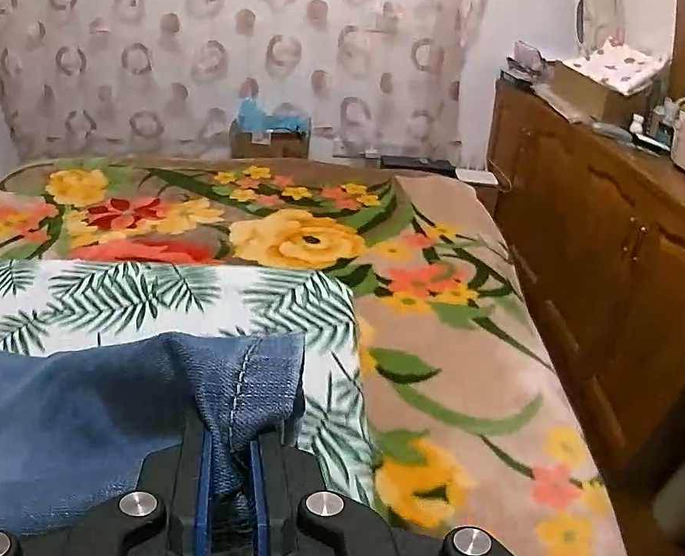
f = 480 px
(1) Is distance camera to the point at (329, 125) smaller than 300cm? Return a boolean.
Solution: true
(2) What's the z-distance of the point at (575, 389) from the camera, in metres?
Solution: 1.486m
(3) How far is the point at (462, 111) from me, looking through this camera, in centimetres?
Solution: 217.5cm
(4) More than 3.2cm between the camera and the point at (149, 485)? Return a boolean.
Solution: true
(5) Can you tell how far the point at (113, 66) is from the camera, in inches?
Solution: 74.4in
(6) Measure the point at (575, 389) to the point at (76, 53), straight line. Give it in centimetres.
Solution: 245.1cm
